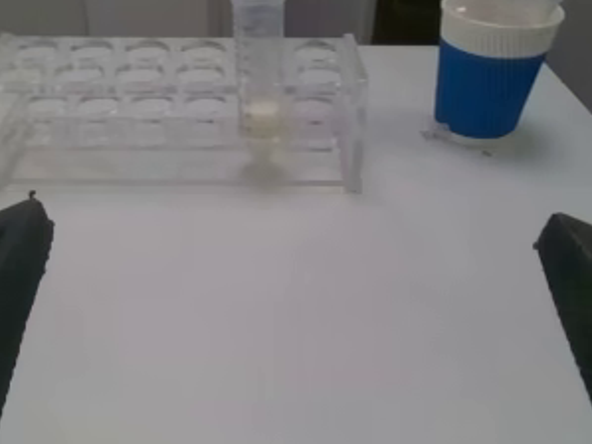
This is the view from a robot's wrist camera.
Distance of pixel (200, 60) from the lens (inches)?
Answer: about 16.6 inches
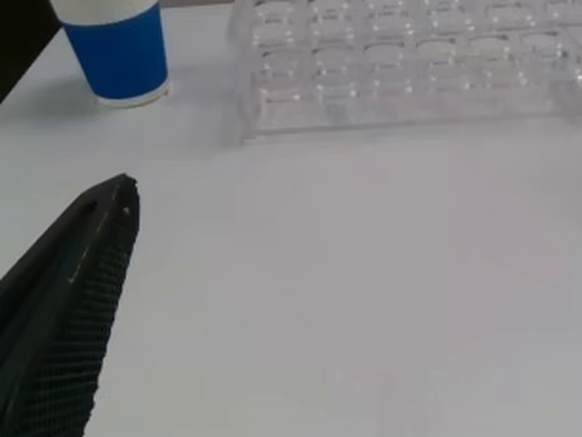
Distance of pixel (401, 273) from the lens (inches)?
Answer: about 12.2 inches
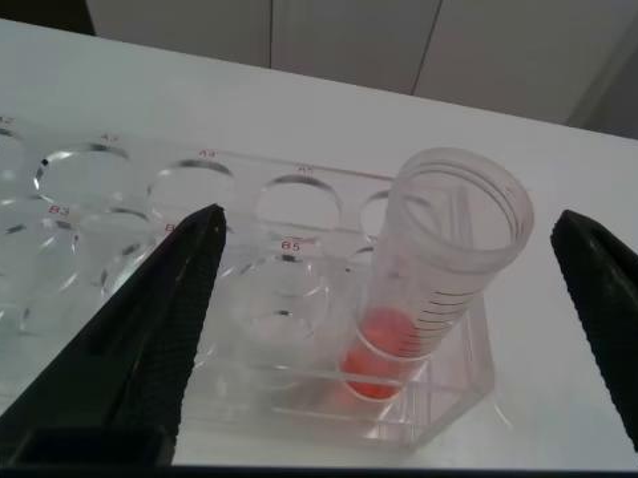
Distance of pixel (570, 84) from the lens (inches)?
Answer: about 32.3 inches
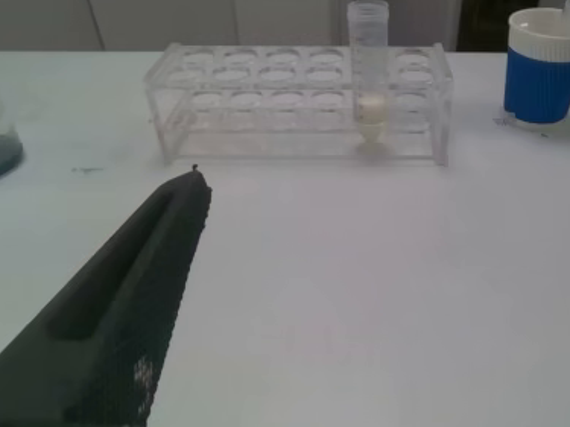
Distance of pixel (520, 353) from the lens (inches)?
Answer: about 10.1 inches
